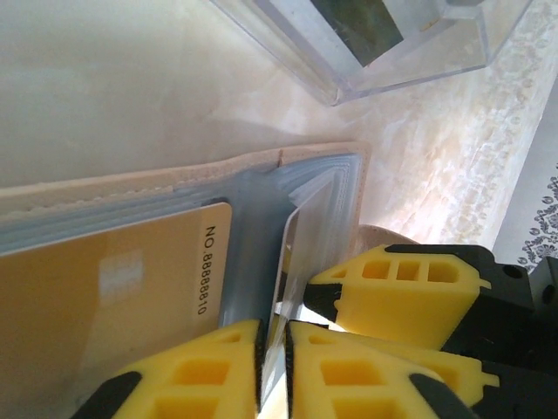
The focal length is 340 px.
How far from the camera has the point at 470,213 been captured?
357mm

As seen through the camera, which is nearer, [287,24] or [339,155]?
[287,24]

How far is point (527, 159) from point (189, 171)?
0.664 metres

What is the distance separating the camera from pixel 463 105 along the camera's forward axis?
228 millimetres

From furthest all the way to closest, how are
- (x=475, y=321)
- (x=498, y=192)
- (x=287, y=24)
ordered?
(x=498, y=192) > (x=475, y=321) > (x=287, y=24)

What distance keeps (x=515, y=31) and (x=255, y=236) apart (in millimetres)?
286

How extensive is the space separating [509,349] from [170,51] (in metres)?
0.142

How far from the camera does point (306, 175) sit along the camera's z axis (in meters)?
0.123

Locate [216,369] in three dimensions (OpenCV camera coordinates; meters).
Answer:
(-0.012, 0.033, 0.071)

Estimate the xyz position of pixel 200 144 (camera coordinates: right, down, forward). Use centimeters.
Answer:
(-1.9, -1.7, 8.8)

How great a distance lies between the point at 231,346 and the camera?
0.073 metres

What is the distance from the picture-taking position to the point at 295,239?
121 mm

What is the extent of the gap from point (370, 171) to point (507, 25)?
0.262 ft

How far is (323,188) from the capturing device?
132 mm

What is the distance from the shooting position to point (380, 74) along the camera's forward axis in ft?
0.352

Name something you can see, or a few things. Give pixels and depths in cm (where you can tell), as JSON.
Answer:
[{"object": "clear plastic box", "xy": [392, 52]}, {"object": "gold card", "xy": [114, 289], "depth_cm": 7.2}]

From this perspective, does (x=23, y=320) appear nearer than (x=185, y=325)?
Yes

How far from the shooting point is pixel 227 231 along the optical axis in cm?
9.2
